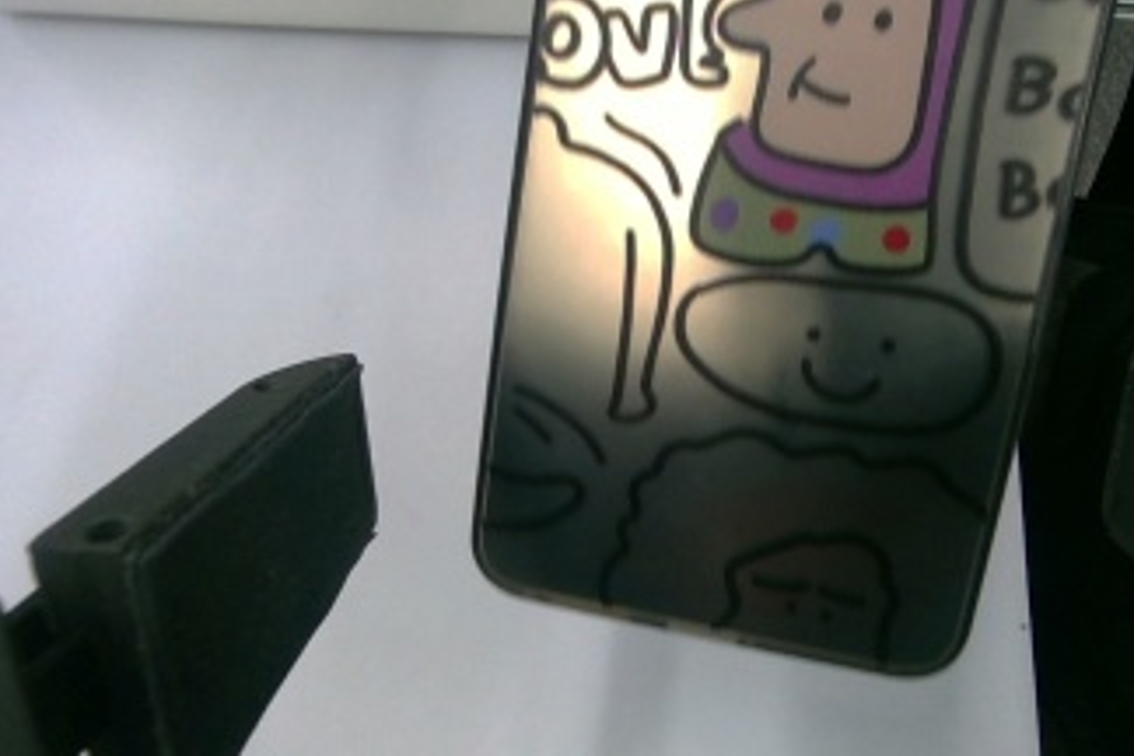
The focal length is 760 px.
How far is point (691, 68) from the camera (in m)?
0.11
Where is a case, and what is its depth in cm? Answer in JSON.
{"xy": [792, 267], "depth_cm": 10.9}
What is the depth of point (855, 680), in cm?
17.9
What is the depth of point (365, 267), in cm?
23.2
